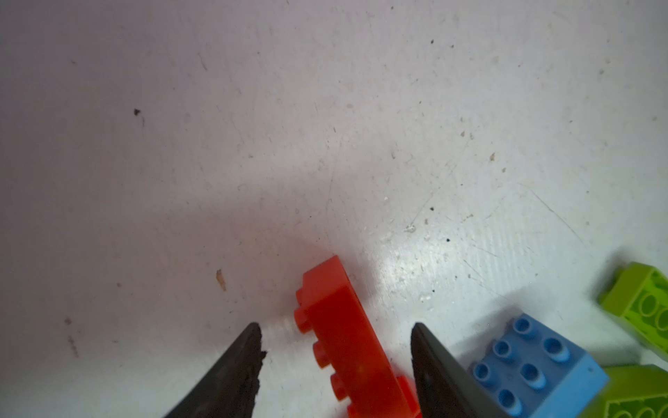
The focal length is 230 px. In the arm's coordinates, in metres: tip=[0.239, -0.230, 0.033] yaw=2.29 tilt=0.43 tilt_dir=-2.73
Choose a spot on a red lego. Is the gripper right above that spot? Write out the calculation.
Red lego: pixel (330, 311)
Spot straight below the gripper: (334, 340)
Offset right in the picture ≈ -0.003 m
Offset up in the picture ≈ 0.015 m
Picture right, in the arm's axes = (cos(yaw), sin(yaw)) = (cos(2.29), sin(2.29)) = (-0.659, 0.752)
Picture up, in the arm's axes = (-sin(yaw), cos(yaw)) = (-0.752, -0.659)
Move = offset right × picture right + offset up × picture up = -0.003 × (-0.659, 0.752) + 0.015 × (-0.752, -0.659) = (-0.009, -0.012) m
Target = tip + move = (0.239, -0.230) + (-0.009, -0.012) = (0.230, -0.242) m
Distance to move = √((-0.009)² + (-0.012)²) = 0.015 m
Lined up (within 0.02 m)? 0.015 < 0.02, so yes
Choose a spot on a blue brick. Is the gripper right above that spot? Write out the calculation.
Blue brick: pixel (537, 373)
Spot straight below the gripper: (334, 340)
Offset right in the picture ≈ 0.096 m
Offset up in the picture ≈ -0.024 m
Picture right, in the arm's axes = (cos(yaw), sin(yaw)) = (cos(2.29), sin(2.29)) = (-0.659, 0.752)
Picture up, in the arm's axes = (-sin(yaw), cos(yaw)) = (-0.752, -0.659)
Move = offset right × picture right + offset up × picture up = 0.096 × (-0.659, 0.752) + (-0.024) × (-0.752, -0.659) = (-0.045, 0.088) m
Target = tip + move = (0.239, -0.230) + (-0.045, 0.088) = (0.194, -0.142) m
Distance to move = √((-0.045)² + 0.088²) = 0.099 m
Lined up (within 0.02 m)? 0.099 ≥ 0.02, so no
